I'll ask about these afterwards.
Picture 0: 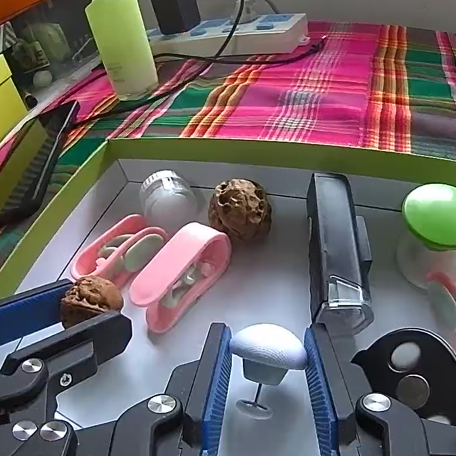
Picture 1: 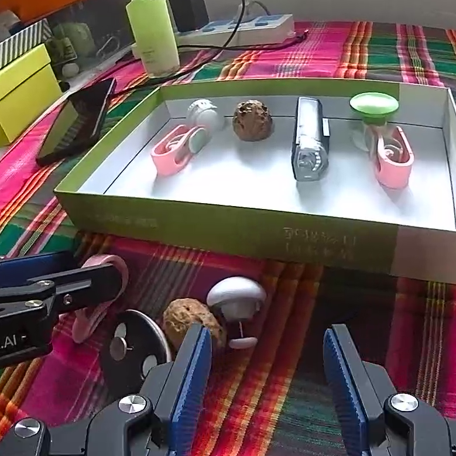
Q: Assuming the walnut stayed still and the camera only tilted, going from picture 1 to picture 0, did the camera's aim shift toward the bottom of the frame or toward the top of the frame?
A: toward the top of the frame
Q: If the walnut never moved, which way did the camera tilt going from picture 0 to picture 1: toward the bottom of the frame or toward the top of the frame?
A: toward the bottom of the frame
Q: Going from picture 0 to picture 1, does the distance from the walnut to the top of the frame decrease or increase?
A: decrease
